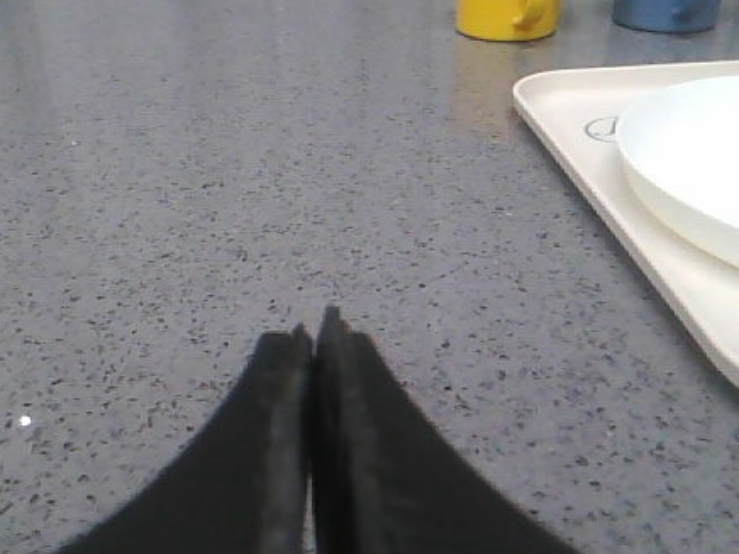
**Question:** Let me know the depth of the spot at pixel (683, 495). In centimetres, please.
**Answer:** 20.6 cm

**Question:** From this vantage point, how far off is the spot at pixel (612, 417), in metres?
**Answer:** 0.228 m

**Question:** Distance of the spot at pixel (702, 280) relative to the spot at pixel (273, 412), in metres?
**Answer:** 0.224 m

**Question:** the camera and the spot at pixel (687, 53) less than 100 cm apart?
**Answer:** Yes

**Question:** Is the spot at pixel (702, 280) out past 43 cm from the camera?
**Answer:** No

